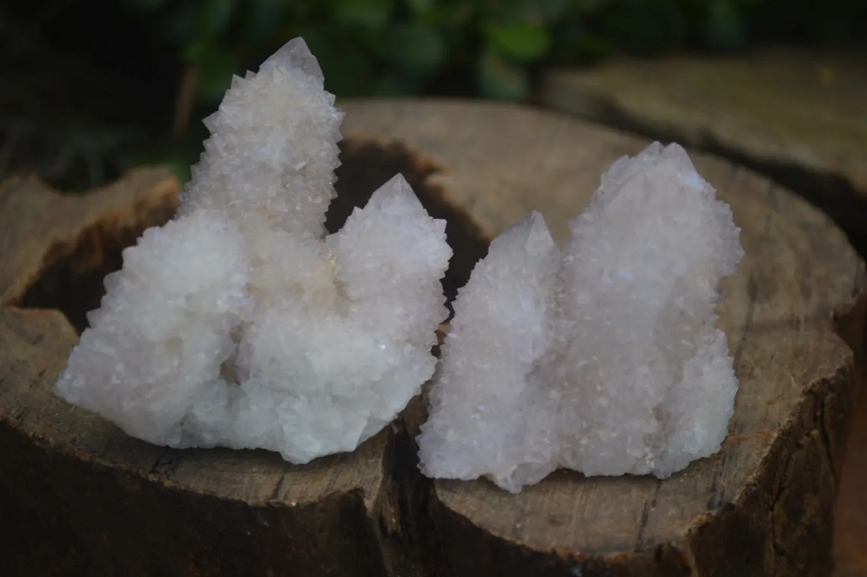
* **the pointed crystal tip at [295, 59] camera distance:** 36 centimeters
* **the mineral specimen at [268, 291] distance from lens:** 36 centimeters
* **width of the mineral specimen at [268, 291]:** 9 centimeters
